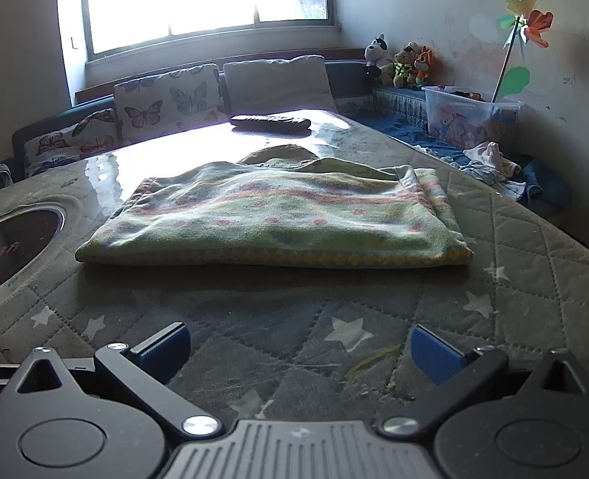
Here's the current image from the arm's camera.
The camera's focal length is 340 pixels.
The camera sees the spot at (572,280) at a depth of 19.5 cm.
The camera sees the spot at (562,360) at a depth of 6.6 cm.
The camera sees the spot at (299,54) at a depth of 228.6 cm.
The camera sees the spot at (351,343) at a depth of 17.8 cm.
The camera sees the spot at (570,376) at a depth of 6.0 cm.
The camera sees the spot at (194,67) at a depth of 164.5 cm.
